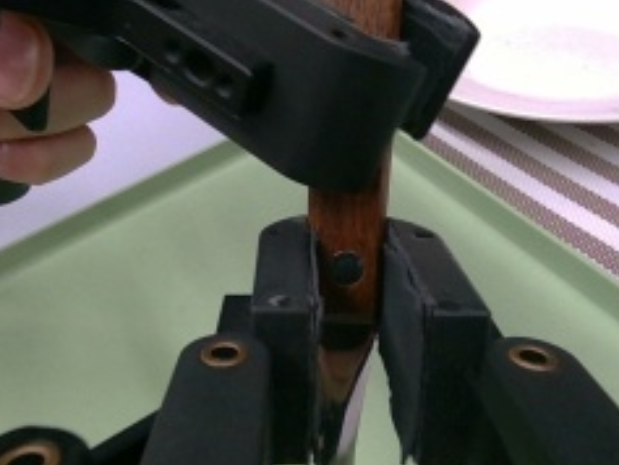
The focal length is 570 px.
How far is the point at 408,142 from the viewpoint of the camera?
0.942 ft

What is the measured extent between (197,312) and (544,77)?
0.230 metres

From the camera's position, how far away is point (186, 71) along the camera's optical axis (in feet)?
0.293

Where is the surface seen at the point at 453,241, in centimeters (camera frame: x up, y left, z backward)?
(-0.4, -6.3, -25.3)

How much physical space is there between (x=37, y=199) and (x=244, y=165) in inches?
4.90

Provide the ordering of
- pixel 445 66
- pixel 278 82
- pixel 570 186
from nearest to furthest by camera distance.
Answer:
pixel 278 82 → pixel 445 66 → pixel 570 186

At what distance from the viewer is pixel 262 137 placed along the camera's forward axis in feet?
0.289

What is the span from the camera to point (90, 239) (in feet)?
0.952

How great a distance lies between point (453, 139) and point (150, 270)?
0.562 feet

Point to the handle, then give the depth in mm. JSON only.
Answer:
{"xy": [351, 252], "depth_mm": 86}

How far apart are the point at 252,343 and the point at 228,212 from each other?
0.737 ft

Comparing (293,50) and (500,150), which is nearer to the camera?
(293,50)

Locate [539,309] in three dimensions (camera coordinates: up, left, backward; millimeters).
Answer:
(-30, -89, -224)

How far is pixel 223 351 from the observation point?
6.8 cm

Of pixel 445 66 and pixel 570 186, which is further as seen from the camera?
pixel 570 186

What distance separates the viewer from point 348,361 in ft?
0.302

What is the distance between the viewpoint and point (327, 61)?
3.03 inches

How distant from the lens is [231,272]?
261 mm
